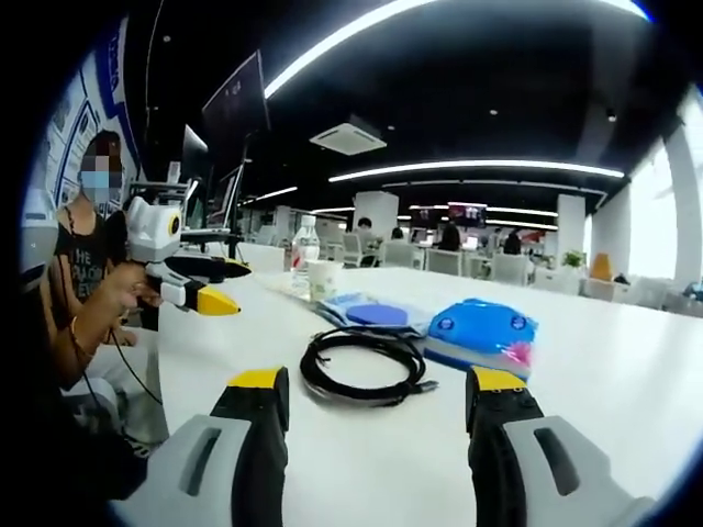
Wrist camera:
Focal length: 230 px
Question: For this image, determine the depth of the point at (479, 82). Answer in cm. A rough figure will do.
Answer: roughly 174 cm

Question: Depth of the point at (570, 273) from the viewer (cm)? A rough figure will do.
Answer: roughly 216 cm

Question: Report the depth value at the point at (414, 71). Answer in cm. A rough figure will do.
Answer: roughly 180 cm

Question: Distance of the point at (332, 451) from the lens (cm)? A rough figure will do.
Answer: roughly 11 cm

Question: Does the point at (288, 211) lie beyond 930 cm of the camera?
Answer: no

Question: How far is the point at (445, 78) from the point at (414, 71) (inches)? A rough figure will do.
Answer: roughly 14 in

